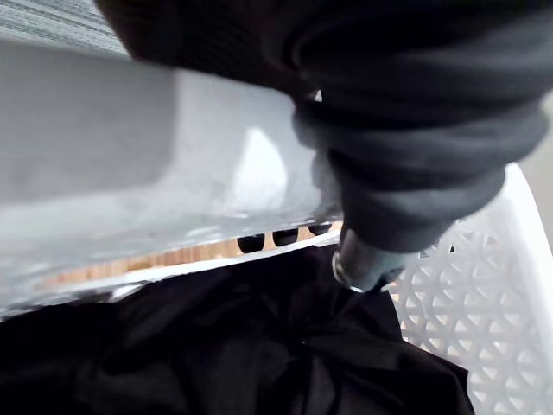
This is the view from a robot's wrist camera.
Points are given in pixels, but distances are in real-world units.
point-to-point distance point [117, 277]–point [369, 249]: 6.6 cm
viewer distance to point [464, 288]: 16.4 cm
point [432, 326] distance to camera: 17.1 cm
